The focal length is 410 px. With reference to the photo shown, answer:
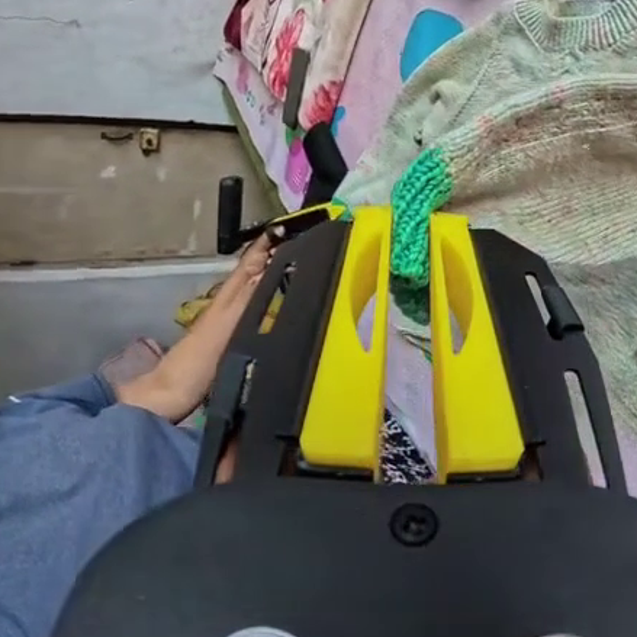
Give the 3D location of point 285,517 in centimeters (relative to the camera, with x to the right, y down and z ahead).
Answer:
(-0.6, 2.8, 5.7)

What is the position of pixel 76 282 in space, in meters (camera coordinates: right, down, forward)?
(-1.654, -0.153, 2.589)

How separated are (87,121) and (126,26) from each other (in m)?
0.57

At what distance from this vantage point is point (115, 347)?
301.3 cm

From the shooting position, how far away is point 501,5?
43.9cm

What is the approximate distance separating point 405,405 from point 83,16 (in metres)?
2.13

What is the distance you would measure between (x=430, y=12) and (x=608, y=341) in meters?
0.63

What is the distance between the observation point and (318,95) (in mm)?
880

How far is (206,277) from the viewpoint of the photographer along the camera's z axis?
9.917ft

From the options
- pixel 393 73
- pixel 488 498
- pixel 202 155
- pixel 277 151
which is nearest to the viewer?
pixel 488 498

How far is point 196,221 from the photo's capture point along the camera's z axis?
8.896 ft

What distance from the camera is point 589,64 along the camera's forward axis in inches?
13.54

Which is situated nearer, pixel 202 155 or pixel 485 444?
pixel 485 444

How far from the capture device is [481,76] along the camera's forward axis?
1.662 feet

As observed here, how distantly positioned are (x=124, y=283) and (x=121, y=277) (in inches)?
2.02

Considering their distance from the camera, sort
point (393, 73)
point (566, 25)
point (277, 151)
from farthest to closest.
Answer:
point (277, 151)
point (393, 73)
point (566, 25)

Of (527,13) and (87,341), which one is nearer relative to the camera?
(527,13)

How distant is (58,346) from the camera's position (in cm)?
277.2

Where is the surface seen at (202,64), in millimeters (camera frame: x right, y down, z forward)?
(-681, -1287, 1869)

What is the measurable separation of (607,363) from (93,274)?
2.92 metres

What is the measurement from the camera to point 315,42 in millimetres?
886

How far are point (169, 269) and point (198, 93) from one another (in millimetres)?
1271

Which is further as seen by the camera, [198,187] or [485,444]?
[198,187]
